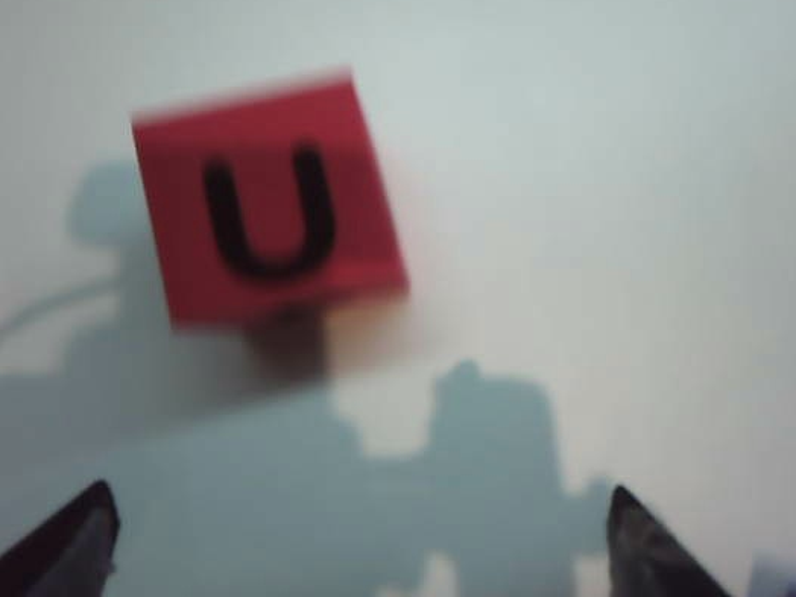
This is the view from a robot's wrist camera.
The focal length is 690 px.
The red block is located 77mm from the end effector's fingertips.
